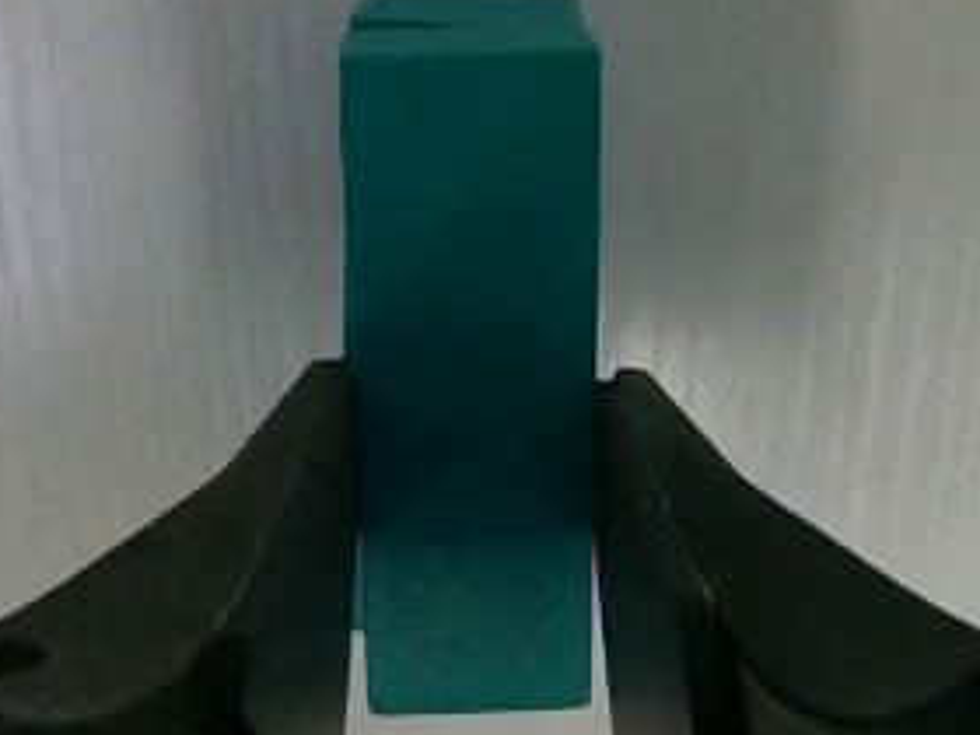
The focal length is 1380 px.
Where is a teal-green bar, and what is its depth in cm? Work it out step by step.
Location: (467, 85)
Edges: (348, 348), (593, 348)
Apparent size = 593 − 348 = 245 px
Physical size ≈ 2.5 cm
Distance from the camera = focal length × physical size / apparent size = 1380 × 2.5 / 245 = 14.1 cm
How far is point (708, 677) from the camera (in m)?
0.079
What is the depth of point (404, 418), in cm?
14.4
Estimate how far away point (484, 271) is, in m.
0.140
